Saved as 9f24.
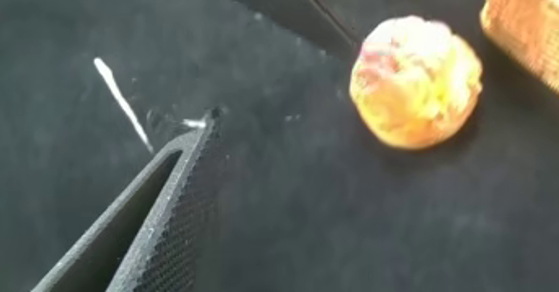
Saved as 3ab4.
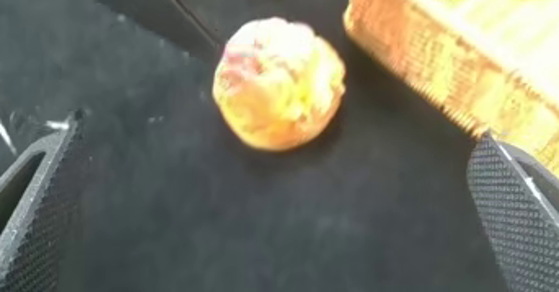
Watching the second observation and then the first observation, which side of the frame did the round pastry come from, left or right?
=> left
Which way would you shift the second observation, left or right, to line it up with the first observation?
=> right
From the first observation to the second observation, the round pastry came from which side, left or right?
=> right
